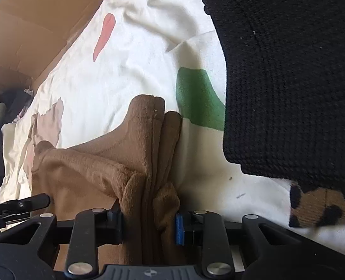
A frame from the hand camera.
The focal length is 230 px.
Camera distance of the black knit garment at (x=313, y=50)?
0.062 m
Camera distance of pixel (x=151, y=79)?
0.193 m
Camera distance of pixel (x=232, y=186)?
0.119 m
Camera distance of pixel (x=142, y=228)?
0.111 m
